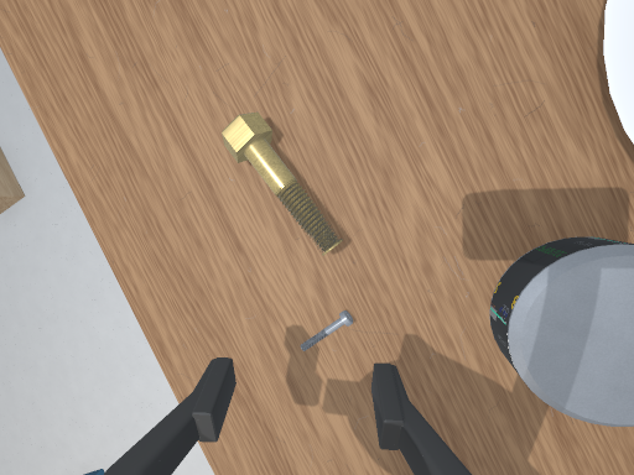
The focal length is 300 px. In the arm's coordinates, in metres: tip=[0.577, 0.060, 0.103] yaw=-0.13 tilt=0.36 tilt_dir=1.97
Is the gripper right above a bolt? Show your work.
Bolt: at (328, 329)
Spot straight below the gripper: (326, 324)
Gap right in the picture ~ 0.003 m
Gap up in the picture ~ 0.000 m
Picture right, in the arm's axes = (cos(yaw), sin(yaw)) = (cos(-0.13), sin(-0.13)) = (0.992, -0.130)
Picture up, in the arm's axes = (-sin(yaw), cos(yaw)) = (0.130, 0.992)
Move = gap right * picture right + gap up * picture up = 0.003 * (0.992, -0.130) + 0.000 * (0.130, 0.992) = (0.003, 0.000) m
New position = tip + move = (0.577, 0.060) + (0.003, 0.000) = (0.580, 0.060) m
Distance to move = sqrt(0.003**2 + 0.000**2) = 0.003 m
Lined up (within 0.02 m)? 0.003 < 0.02, so yes
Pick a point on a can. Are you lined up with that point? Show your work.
Can: at (572, 327)
Spot straight below the gripper: (326, 324)
Gap right in the picture ~ 0.118 m
Gap up in the picture ~ 0.026 m
Picture right, in the arm's axes = (cos(yaw), sin(yaw)) = (cos(-0.13), sin(-0.13)) = (0.992, -0.130)
Picture up, in the arm's axes = (-sin(yaw), cos(yaw)) = (0.130, 0.992)
Move = gap right * picture right + gap up * picture up = 0.118 * (0.992, -0.130) + 0.026 * (0.130, 0.992) = (0.120, 0.010) m
New position = tip + move = (0.577, 0.060) + (0.120, 0.010) = (0.697, 0.070) m
Distance to move = sqrt(0.120**2 + 0.010**2) = 0.120 m
Lined up (within 0.02 m)? 0.120 >= 0.02, so no
